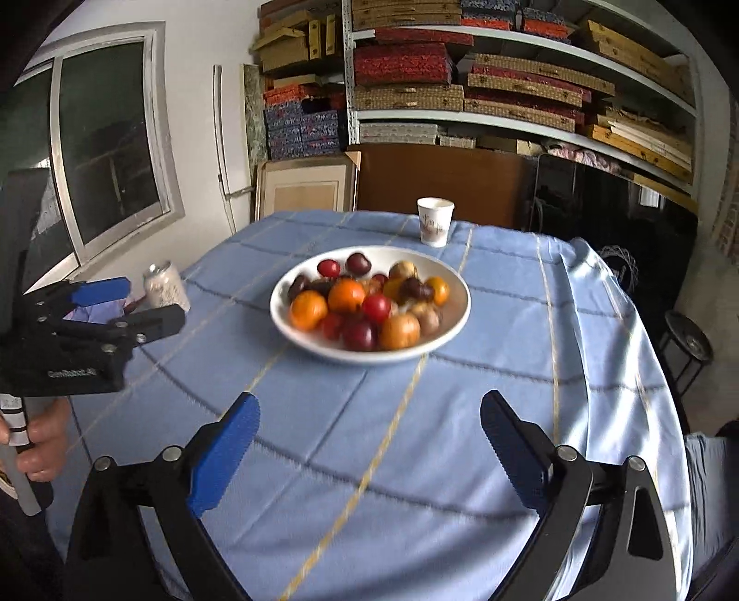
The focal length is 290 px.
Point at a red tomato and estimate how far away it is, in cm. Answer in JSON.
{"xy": [375, 307], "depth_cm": 29.2}
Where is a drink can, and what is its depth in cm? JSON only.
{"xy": [162, 282], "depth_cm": 34.2}
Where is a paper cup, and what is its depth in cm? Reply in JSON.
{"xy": [434, 211], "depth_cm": 50.4}
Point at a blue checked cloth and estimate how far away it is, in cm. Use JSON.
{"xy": [437, 526], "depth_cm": 17.0}
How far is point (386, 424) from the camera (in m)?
0.25
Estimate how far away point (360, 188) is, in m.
1.38
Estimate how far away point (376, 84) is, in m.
1.04
